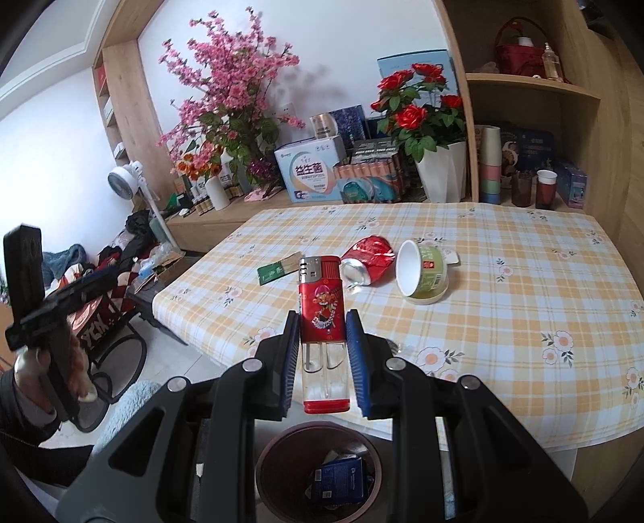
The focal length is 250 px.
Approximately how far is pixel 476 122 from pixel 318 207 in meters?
0.68

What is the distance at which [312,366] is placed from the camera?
11.3cm

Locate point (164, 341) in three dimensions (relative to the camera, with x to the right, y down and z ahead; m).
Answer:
(-0.949, 0.501, 1.210)

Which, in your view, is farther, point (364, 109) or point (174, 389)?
point (364, 109)

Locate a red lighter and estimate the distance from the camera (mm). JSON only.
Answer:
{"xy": [322, 306], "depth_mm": 125}

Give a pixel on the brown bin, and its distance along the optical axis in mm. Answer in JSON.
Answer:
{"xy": [281, 451], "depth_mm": 437}

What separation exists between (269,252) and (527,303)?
1.969ft

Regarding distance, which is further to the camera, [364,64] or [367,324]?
[364,64]

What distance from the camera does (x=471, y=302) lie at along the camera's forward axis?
338 mm

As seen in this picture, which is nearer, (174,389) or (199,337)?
(174,389)

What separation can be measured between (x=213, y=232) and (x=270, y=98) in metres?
0.80

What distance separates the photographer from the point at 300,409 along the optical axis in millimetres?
732

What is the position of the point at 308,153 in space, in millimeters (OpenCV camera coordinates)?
(-51, -386, 860)

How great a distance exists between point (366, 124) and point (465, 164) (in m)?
0.42

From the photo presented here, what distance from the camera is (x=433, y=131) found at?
54.5 centimetres

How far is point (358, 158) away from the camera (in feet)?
2.76

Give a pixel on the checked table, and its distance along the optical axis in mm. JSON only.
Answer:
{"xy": [523, 282], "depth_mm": 327}

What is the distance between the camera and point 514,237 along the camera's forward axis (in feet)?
1.39

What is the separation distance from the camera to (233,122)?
1.00 meters

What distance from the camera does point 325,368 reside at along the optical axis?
0.370ft
